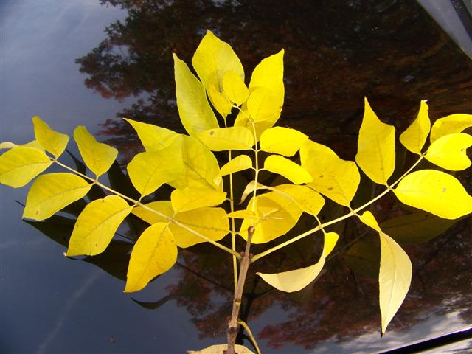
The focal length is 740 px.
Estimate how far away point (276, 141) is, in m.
0.609
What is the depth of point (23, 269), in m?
0.679
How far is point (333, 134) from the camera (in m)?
0.747
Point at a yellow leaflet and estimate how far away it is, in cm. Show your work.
Pixel: (390, 272)
Edge pixels: (369, 212), (384, 332)
Apparent size = sqrt((384 - 369)^2 + (332 - 212)^2) = 121 px
True size: about 9.5 cm
Distance from the camera = focal length * true size / apparent size = 740 * 9.5 / 121 = 58.1 cm
